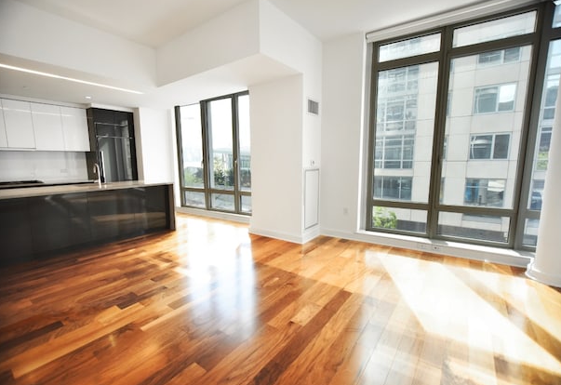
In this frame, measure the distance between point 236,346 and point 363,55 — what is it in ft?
13.0

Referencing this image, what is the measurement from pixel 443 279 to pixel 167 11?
176 inches

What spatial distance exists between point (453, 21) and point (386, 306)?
349cm

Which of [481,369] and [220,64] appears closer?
[481,369]

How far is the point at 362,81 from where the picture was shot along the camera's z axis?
3744 mm

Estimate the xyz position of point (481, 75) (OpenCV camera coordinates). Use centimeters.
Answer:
(252, -146, 319)

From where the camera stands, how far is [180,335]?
181 centimetres

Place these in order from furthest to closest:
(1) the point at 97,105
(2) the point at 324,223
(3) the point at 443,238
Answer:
(1) the point at 97,105, (2) the point at 324,223, (3) the point at 443,238

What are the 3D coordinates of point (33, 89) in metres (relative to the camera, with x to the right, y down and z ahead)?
(-4.10, -1.70, 4.08)

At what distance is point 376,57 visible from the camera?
3778 mm

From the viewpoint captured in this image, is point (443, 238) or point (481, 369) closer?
point (481, 369)

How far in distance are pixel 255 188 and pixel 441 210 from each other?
2.84 meters

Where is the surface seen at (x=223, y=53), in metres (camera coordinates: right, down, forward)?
(-0.72, -1.77, 3.18)

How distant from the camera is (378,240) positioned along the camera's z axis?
3824 mm

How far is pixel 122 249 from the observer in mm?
3636

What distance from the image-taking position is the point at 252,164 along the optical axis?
4304 millimetres

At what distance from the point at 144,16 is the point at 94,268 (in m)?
3.21

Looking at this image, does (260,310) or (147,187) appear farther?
(147,187)

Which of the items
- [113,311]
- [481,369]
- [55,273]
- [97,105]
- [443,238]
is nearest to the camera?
[481,369]

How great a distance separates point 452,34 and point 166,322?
458 cm

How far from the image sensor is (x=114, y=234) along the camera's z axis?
3.92 m

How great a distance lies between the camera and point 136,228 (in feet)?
13.8

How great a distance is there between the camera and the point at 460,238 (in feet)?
11.4
